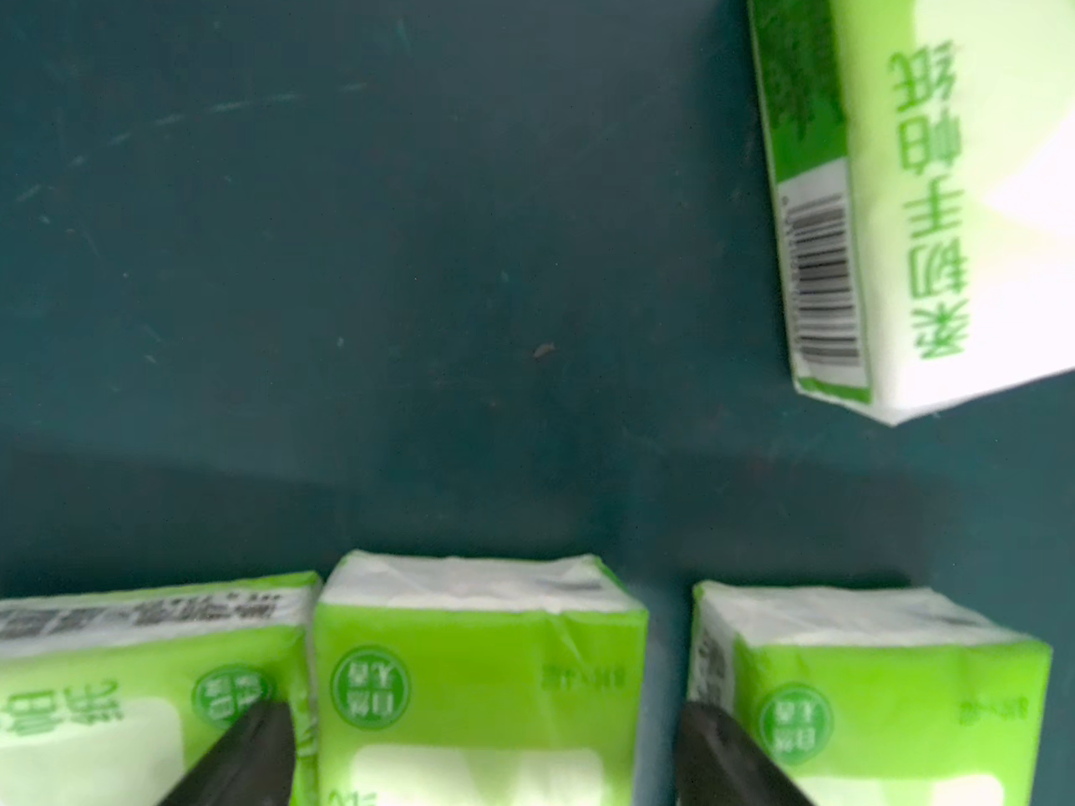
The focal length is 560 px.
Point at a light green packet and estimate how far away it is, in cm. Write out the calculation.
Position in the image: (481, 663)
Edges: (321, 744), (633, 744)
Size in pixels = 633 − 321 = 312 px
True size ≈ 4.9 cm
Distance from the camera = focal length × true size ÷ size in pixels = 560 × 4.9 ÷ 312 = 8.8 cm
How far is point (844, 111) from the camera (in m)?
0.081
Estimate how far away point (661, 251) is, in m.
0.104
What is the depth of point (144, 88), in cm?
9.7
